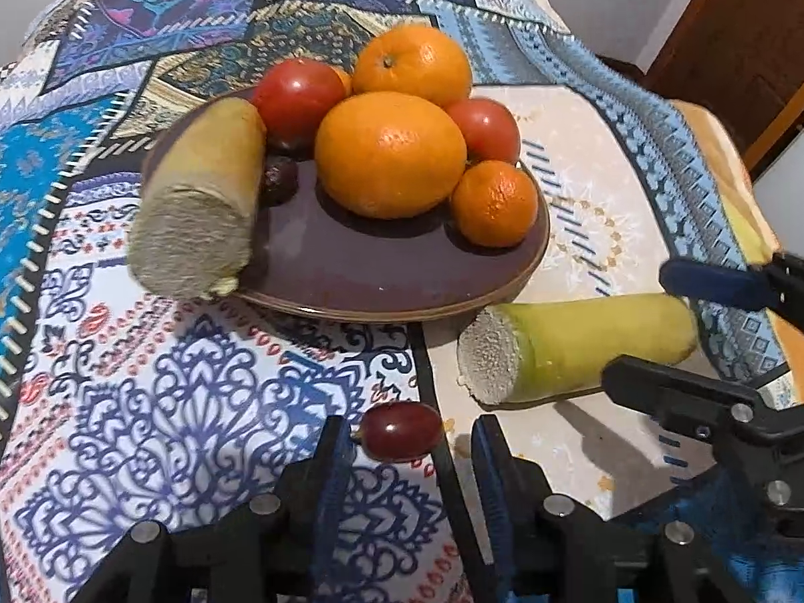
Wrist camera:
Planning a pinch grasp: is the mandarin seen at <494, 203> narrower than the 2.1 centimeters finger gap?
No.

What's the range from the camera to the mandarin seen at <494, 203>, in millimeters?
Somewhere near 158 millimeters.

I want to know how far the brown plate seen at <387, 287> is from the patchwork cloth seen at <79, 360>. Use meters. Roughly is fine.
0.12 meters or so.

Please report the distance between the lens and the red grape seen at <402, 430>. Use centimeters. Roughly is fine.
I'd say 12 centimeters.

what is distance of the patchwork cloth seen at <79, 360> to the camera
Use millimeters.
Approximately 117 millimeters.

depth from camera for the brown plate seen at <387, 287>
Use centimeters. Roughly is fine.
Its depth is about 15 centimeters.

